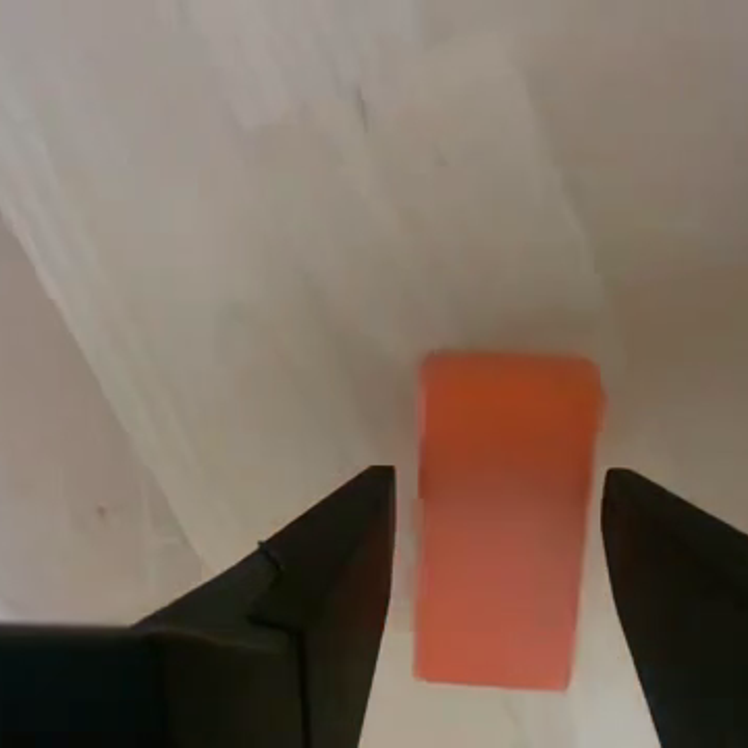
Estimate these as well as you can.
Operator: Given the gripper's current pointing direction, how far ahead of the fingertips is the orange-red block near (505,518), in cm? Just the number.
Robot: 0.8
